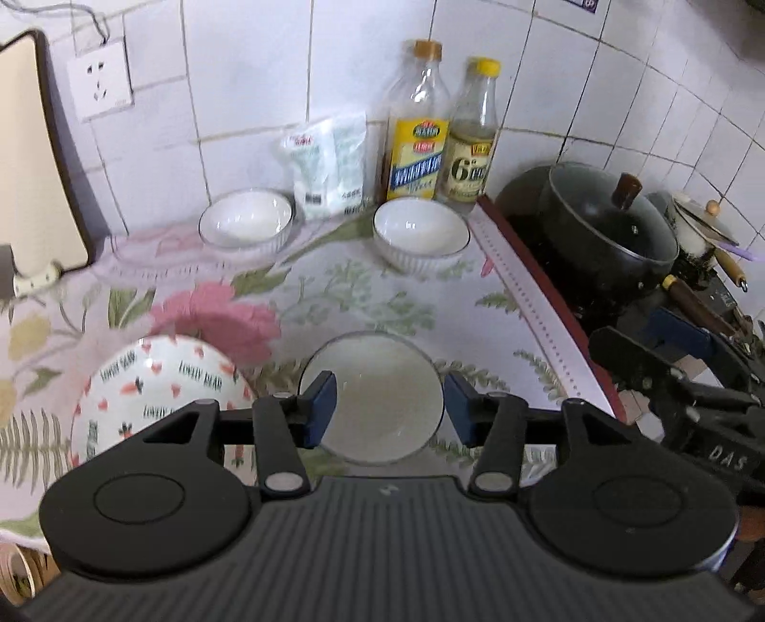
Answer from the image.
Is there more horizontal room between the black pot @ column 612, row 236 and the right edge of the photo than between it and the left edge?
=> no
If this photo were cut into a left photo and a right photo, which one, left or right, would the black pot @ column 612, row 236 mostly be missing from?
=> left
